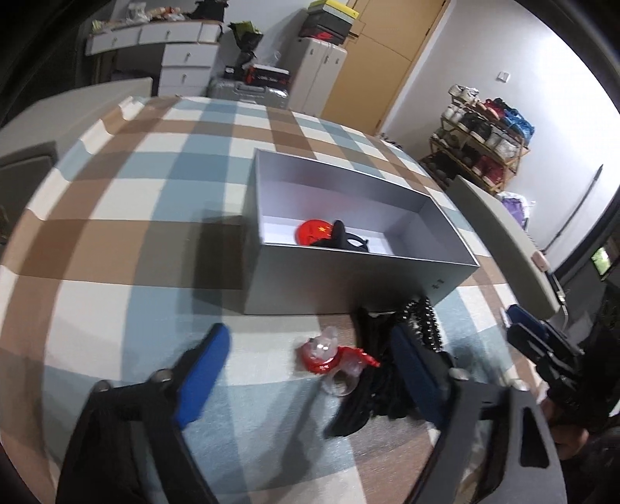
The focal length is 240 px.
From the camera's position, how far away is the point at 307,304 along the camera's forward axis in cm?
14.7

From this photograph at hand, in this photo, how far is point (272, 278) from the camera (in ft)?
0.383

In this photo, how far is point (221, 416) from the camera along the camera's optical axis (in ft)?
0.330

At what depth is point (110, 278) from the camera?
119 mm

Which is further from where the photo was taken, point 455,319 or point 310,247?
point 455,319

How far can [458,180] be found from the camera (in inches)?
19.96

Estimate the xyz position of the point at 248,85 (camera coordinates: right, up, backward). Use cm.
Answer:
(-34.8, 101.0, -102.6)

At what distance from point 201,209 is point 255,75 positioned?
4.265 ft

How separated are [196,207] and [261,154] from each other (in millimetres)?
76

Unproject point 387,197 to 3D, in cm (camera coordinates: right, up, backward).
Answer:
(7.4, 6.5, -21.5)

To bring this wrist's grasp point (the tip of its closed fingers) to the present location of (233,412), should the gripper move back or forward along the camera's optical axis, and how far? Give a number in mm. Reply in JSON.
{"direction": "back", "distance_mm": 26}

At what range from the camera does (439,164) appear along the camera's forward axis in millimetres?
1494

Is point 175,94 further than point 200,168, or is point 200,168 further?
point 175,94

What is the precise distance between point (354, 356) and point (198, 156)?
0.263 metres

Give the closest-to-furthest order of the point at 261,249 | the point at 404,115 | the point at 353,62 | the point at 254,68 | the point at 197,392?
1. the point at 197,392
2. the point at 261,249
3. the point at 254,68
4. the point at 353,62
5. the point at 404,115

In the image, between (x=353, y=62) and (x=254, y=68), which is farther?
(x=353, y=62)

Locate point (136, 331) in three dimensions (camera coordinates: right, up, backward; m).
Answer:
(-0.102, -0.039, -0.109)

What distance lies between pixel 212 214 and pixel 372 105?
96.70 inches

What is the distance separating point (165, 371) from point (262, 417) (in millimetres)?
66

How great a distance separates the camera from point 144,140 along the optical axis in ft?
0.745

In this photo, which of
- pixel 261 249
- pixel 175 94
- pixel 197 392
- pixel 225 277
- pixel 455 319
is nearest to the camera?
pixel 197 392

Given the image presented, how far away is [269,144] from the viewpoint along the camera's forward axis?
31.5 centimetres

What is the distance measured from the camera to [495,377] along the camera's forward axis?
181mm

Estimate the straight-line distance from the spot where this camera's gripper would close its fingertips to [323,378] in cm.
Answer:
3.6

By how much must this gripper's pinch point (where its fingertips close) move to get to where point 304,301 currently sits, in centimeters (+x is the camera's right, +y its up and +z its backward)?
(-0.3, 1.3, -1.2)

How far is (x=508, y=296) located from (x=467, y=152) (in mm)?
1442

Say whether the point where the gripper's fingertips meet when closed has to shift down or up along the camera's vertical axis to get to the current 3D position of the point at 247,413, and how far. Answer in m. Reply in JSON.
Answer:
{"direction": "down", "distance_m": 0.045}
